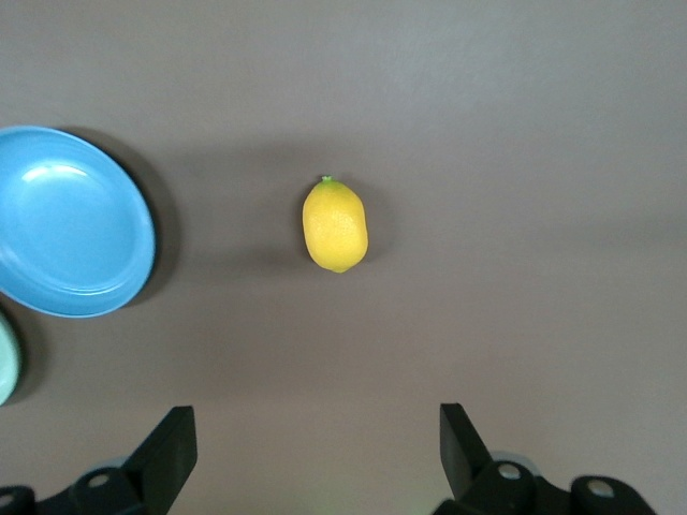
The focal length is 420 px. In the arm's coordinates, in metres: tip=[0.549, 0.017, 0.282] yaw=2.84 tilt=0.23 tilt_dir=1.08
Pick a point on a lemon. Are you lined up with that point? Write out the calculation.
Lemon: at (335, 227)
Going straight down, the gripper lands at: (341, 242)
Gap right in the picture ≈ -0.006 m
Gap up in the picture ≈ 0.013 m
Picture right, in the arm's axes = (cos(yaw), sin(yaw)) = (cos(2.84), sin(2.84)) = (-0.955, 0.297)
Picture up, in the arm's axes = (-sin(yaw), cos(yaw)) = (-0.297, -0.955)
Move = gap right × picture right + gap up × picture up = -0.006 × (-0.955, 0.297) + 0.013 × (-0.297, -0.955) = (0.002, -0.014) m
New position = tip + move = (0.549, 0.017) + (0.002, -0.014) = (0.551, 0.003) m
Length of the move = √(0.002² + (-0.014)²) = 0.014 m
Lined up (within 0.02 m)? 0.014 < 0.02, so yes
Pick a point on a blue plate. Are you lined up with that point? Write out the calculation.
Blue plate: at (77, 233)
Going straight down, the gripper lands at: (341, 242)
Gap right in the picture ≈ -0.281 m
Gap up in the picture ≈ -0.004 m
Picture right, in the arm's axes = (cos(yaw), sin(yaw)) = (cos(2.84), sin(2.84)) = (-0.955, 0.297)
Picture up, in the arm's axes = (-sin(yaw), cos(yaw)) = (-0.297, -0.955)
Move = gap right × picture right + gap up × picture up = -0.281 × (-0.955, 0.297) + (-0.004) × (-0.297, -0.955) = (0.270, -0.080) m
New position = tip + move = (0.549, 0.017) + (0.270, -0.080) = (0.819, -0.063) m
Length of the move = √(0.270² + (-0.080)²) = 0.282 m
Lined up (within 0.02 m)? 0.282 ≥ 0.02, so no
